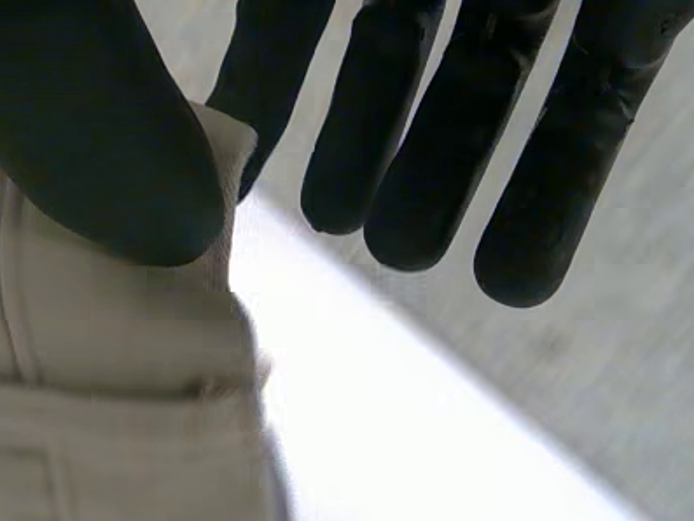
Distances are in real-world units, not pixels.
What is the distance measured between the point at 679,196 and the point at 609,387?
0.175 m

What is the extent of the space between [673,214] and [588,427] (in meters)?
0.203

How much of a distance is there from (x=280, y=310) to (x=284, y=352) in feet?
0.212

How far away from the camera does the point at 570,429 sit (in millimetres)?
641

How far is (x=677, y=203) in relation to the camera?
0.592 m

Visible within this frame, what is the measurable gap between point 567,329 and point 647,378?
0.078 meters

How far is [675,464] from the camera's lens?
60.7cm

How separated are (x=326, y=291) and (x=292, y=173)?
0.506ft

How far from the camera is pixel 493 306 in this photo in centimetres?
66.2

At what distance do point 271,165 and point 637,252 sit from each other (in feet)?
1.219

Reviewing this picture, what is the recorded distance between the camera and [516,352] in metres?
0.656

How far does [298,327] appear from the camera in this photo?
1.843 ft

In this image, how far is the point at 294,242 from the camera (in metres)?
0.705

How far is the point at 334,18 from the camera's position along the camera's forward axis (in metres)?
0.703

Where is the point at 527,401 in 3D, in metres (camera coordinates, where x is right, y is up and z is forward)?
(0.169, -0.133, 0.655)

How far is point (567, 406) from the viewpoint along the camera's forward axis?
64.1 centimetres

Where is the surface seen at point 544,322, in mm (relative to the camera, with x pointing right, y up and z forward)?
(181, -58, 644)

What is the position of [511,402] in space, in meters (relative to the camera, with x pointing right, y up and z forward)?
(0.156, -0.136, 0.660)
